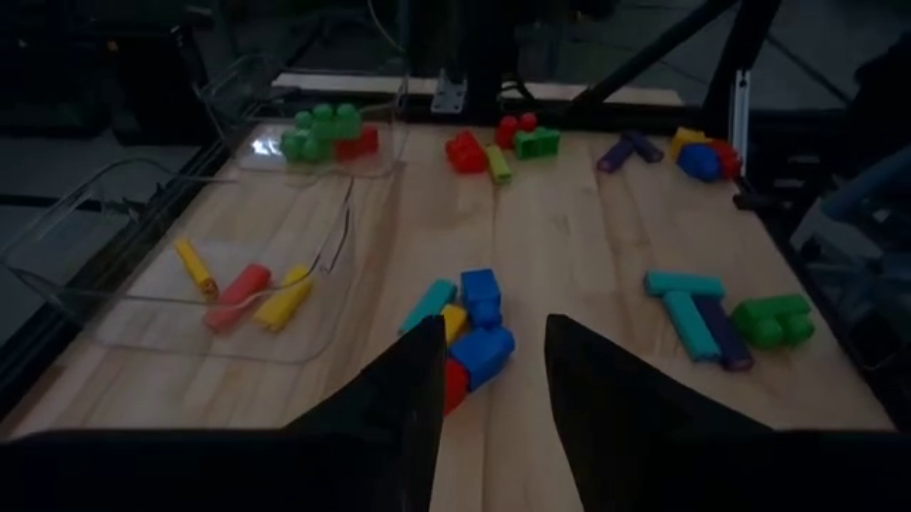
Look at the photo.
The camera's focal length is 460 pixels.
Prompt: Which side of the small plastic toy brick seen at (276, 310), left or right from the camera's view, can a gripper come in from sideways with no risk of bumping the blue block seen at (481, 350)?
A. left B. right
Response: A

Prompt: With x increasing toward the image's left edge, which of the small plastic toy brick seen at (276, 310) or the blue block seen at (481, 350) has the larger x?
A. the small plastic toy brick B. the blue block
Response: A

